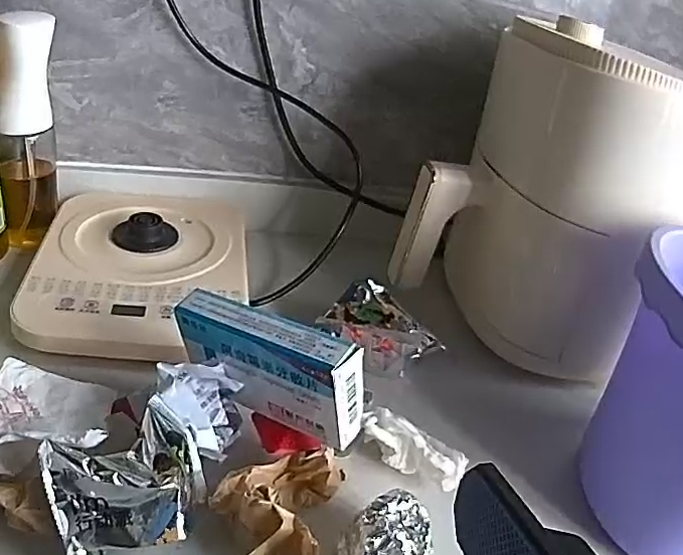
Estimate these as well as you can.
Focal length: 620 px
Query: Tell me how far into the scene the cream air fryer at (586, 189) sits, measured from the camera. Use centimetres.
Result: Approximately 40.6 cm.
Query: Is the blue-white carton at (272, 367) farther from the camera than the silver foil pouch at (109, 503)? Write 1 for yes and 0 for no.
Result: 1
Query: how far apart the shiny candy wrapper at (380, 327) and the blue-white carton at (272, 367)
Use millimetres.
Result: Straight line: 133 mm.
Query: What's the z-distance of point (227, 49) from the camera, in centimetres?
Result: About 52.7 cm.
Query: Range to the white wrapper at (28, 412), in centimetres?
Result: 30.7 cm or so.
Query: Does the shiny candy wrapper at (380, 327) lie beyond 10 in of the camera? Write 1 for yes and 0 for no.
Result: 1
